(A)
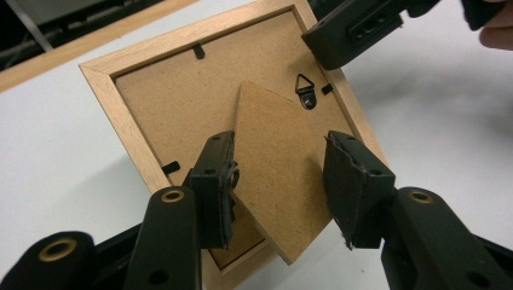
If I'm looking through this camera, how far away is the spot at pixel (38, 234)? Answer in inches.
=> 6.6
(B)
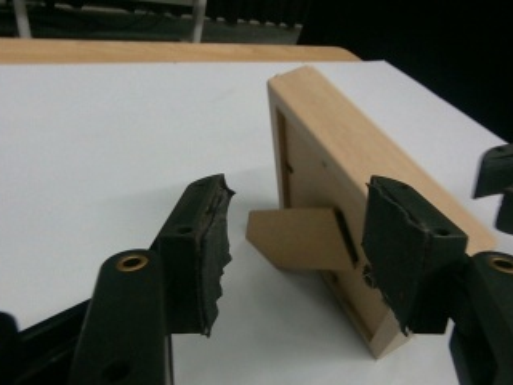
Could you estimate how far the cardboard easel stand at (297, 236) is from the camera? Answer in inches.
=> 7.8
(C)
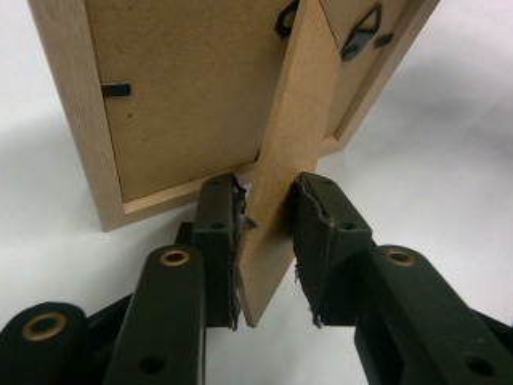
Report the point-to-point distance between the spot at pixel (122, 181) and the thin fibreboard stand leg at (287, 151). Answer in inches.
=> 2.0
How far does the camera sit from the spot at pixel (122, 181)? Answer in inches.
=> 4.0
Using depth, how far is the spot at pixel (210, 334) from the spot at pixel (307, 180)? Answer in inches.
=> 2.5
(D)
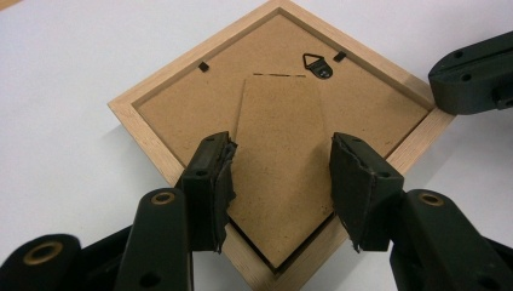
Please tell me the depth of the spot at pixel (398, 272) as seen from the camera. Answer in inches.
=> 2.6
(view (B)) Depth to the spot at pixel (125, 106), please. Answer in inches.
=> 12.3
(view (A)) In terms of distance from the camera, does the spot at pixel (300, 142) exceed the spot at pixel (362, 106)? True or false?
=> False
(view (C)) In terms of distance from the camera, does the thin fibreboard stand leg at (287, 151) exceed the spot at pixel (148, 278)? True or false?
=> True
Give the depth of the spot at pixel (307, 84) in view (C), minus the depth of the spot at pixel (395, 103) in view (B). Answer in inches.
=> -15.7
